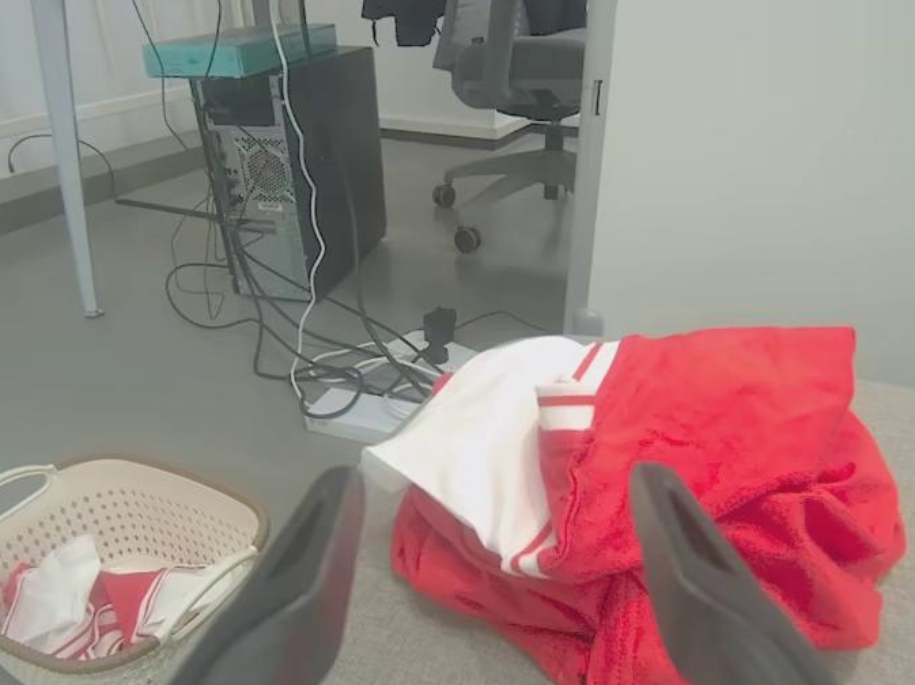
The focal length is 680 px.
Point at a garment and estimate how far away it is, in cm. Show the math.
Pixel: (722, 401)
Edge pixels: (414, 588), (880, 458)
Apparent size = sqrt((880 - 414)^2 + (588 - 458)^2) = 484 px
Physical size: about 19.5 cm
Distance = focal length * physical size / apparent size = 680 * 19.5 / 484 = 27.4 cm
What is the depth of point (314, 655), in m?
0.080
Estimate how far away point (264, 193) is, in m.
1.272
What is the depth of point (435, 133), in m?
2.682
